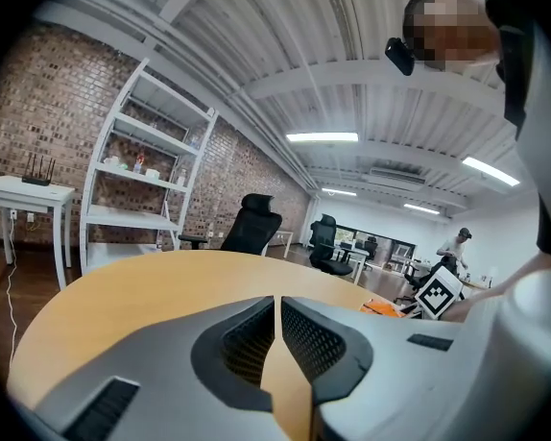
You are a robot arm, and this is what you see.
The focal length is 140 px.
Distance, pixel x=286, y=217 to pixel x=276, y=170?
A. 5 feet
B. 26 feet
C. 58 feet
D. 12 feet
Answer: A. 5 feet
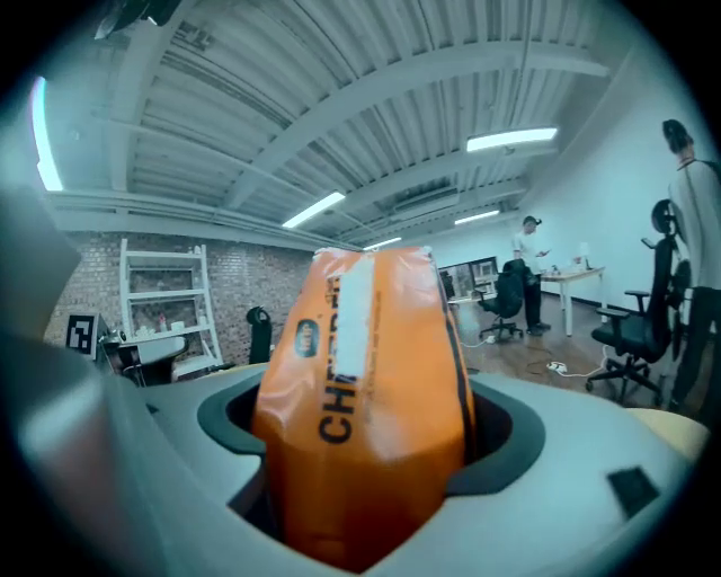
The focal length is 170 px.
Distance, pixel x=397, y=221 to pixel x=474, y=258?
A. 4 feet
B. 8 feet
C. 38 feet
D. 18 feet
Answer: B. 8 feet
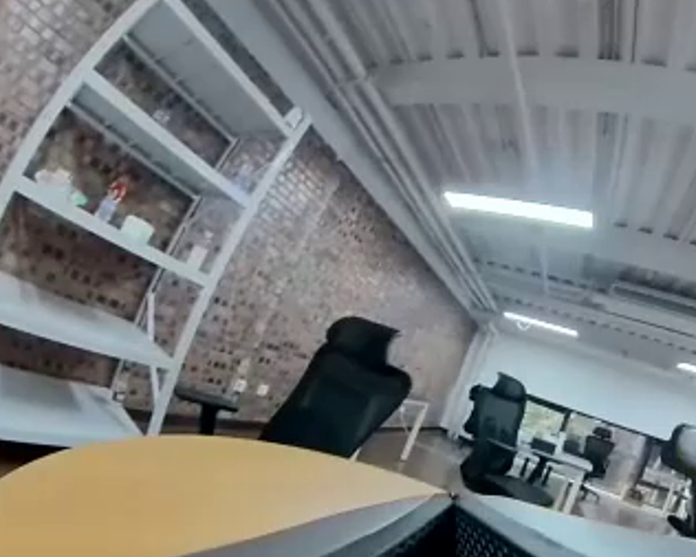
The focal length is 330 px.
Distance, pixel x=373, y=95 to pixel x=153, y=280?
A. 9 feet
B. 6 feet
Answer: B. 6 feet
